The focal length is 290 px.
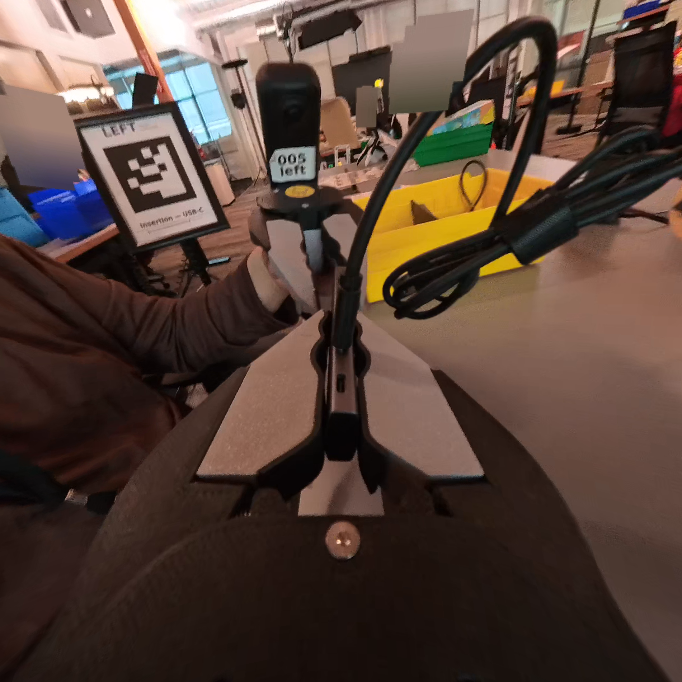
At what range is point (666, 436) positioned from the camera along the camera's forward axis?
0.694 feet

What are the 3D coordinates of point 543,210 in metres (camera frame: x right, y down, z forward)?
(0.073, -0.046, 0.103)

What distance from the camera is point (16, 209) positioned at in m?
1.425

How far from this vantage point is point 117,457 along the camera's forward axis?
280 millimetres

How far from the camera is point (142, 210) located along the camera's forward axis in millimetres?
710

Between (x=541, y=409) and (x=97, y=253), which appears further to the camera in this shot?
(x=97, y=253)

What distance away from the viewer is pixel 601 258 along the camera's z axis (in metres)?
0.411

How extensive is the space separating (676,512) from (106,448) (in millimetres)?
448

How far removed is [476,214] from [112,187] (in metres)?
0.806

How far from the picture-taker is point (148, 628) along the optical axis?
40mm

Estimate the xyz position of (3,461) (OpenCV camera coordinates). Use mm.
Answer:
(-255, 92, 220)

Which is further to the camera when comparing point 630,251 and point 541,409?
point 630,251

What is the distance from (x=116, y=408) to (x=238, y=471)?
0.336 meters

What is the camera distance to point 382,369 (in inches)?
3.75

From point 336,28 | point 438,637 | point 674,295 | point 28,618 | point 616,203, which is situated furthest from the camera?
point 336,28

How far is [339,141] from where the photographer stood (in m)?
1.736

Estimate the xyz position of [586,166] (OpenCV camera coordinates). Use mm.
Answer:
(100, -71, 117)

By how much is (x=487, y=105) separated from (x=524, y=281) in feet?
3.424

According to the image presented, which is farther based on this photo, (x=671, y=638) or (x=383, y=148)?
(x=383, y=148)

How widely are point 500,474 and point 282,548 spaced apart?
0.159 feet

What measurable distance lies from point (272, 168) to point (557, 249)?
450 millimetres

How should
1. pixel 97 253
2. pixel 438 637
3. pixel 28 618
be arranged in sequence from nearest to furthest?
pixel 438 637
pixel 28 618
pixel 97 253

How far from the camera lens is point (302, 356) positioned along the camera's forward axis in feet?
0.331
